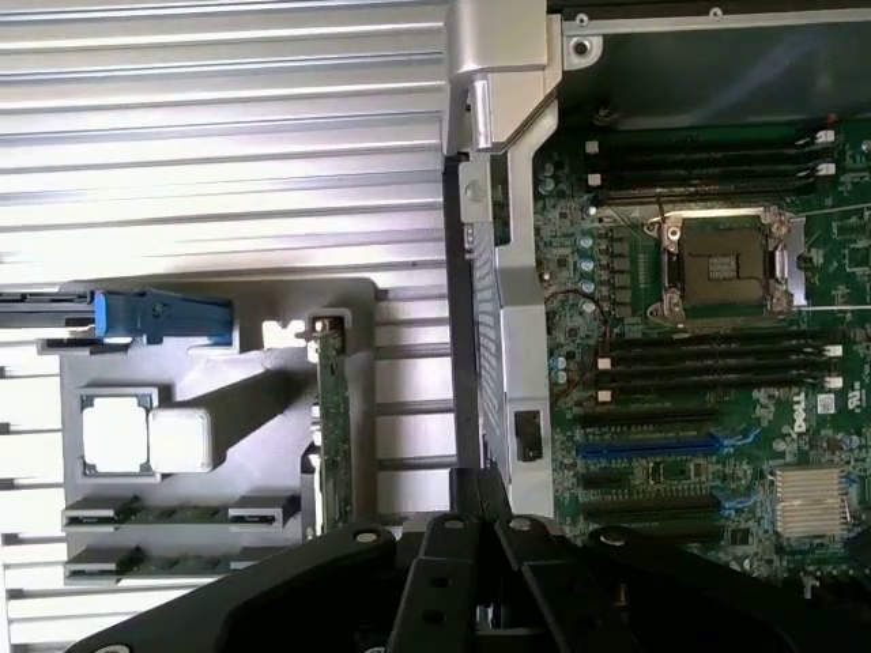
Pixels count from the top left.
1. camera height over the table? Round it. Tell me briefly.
It's 37 centimetres up.
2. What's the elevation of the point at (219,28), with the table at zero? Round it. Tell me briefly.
It's 0 centimetres up.
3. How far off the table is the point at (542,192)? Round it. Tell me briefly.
Its height is 2 centimetres.
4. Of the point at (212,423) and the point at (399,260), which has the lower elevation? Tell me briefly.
It's the point at (399,260).
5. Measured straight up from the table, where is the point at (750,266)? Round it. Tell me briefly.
Its height is 2 centimetres.
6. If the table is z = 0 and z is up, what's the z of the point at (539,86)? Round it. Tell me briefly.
It's 17 centimetres up.
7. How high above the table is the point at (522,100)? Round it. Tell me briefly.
Its height is 17 centimetres.
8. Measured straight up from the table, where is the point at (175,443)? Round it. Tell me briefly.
Its height is 14 centimetres.
